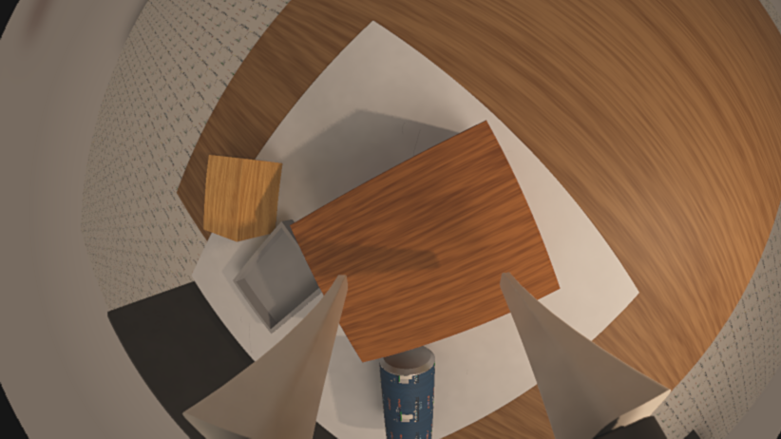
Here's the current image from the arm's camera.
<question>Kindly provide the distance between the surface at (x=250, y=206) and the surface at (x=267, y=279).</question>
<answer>9.9 cm</answer>
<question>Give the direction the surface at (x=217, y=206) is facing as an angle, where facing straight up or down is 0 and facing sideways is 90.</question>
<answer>0 degrees</answer>
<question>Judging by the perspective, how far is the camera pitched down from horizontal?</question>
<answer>74 degrees</answer>
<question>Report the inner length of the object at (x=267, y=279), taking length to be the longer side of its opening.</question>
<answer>10.5 cm</answer>
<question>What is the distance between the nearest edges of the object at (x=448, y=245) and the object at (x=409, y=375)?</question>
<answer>1.6 cm</answer>
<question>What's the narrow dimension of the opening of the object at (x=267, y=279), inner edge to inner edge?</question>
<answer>7.0 cm</answer>
